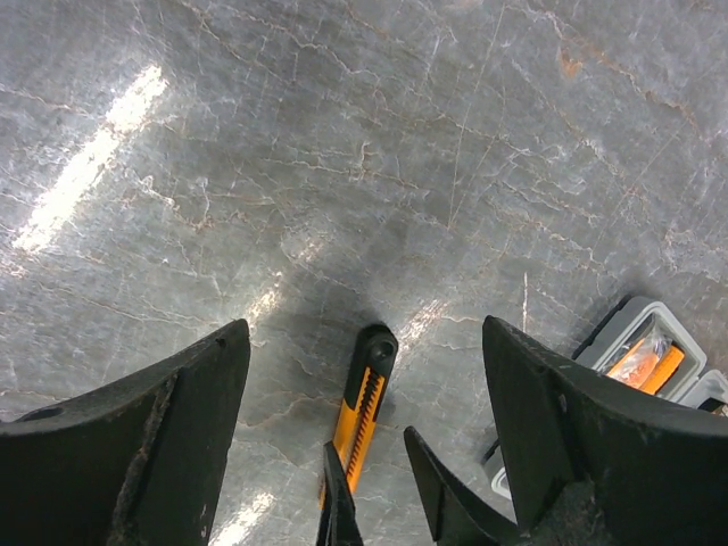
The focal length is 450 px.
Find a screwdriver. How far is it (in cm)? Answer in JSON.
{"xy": [375, 349], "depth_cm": 27.8}
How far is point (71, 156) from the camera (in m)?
0.20
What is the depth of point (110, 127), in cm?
20.2
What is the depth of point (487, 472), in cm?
37.9
